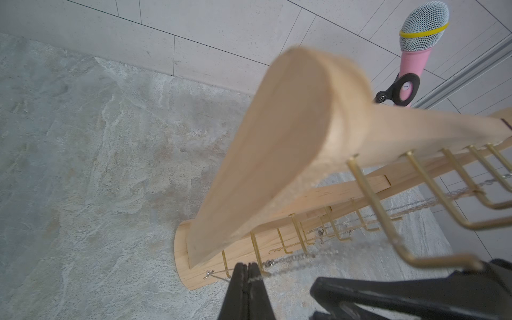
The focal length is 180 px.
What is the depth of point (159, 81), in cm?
37.9
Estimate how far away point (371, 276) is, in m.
0.35
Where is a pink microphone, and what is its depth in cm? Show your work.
Position in the image: (425, 23)
Edge pixels: (401, 29), (432, 46)
Apparent size = sqrt((432 - 401)**2 + (46 - 29)**2) = 35 px
Physical size ~ 4.7 cm
Depth = focal length * physical size / apparent size = 180 * 4.7 / 35 = 24.2 cm
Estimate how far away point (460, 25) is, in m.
0.41
